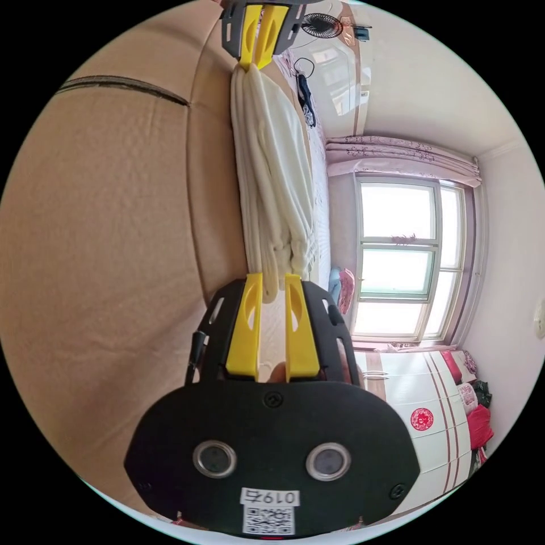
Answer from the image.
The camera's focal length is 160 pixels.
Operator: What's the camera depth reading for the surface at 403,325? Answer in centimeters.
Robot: 305 centimetres
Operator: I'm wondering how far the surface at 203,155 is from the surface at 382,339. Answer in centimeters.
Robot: 444 centimetres
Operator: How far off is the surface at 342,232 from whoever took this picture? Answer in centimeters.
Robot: 299 centimetres
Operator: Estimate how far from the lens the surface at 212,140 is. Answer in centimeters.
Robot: 17 centimetres
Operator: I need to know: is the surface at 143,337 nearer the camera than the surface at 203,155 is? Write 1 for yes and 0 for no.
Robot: 1
